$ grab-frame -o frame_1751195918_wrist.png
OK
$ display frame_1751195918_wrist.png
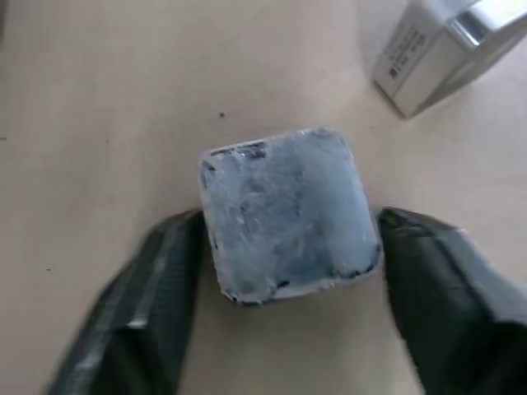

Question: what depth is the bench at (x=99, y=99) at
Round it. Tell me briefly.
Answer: About 11 cm from the camera.

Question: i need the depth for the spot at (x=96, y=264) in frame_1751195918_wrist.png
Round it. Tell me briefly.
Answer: Roughly 10 cm from the viewpoint.

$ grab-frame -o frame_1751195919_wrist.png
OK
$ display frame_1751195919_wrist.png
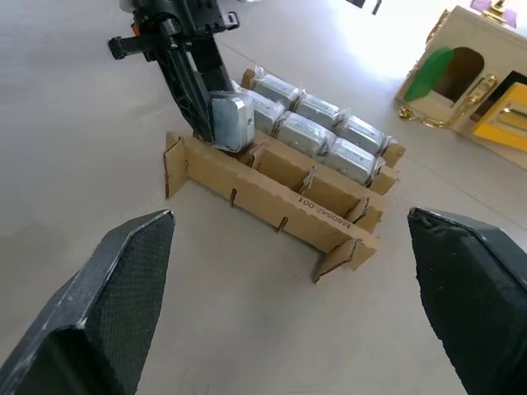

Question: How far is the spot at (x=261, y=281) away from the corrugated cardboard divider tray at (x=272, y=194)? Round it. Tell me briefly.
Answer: About 7 cm apart.

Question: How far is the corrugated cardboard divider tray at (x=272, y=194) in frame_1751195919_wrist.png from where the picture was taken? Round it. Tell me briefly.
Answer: It's 25 cm away.

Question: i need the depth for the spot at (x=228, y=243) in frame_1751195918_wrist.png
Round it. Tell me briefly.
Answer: Roughly 8 cm from the viewpoint.

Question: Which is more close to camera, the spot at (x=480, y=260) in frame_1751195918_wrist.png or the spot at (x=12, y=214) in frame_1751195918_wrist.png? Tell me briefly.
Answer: The closer one is the spot at (x=480, y=260) in frame_1751195918_wrist.png.

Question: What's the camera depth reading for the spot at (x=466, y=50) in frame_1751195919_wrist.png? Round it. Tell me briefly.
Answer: Somewhere near 39 cm.

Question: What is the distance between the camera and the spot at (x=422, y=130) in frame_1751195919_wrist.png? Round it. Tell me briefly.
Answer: Maybe 45 cm.

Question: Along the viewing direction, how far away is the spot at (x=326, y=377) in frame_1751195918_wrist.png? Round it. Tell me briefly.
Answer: 8 cm or so.

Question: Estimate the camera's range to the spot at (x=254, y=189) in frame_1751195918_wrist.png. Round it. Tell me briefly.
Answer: I'd estimate 9 cm.

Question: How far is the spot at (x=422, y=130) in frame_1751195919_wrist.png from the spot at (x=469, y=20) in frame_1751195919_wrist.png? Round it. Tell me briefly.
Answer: Approximately 13 cm.

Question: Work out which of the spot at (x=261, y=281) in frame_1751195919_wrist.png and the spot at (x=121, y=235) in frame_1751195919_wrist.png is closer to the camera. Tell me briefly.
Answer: I'd say the spot at (x=121, y=235) in frame_1751195919_wrist.png.

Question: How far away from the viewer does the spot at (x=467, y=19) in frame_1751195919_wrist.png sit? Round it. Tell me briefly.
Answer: 37 cm from the camera.

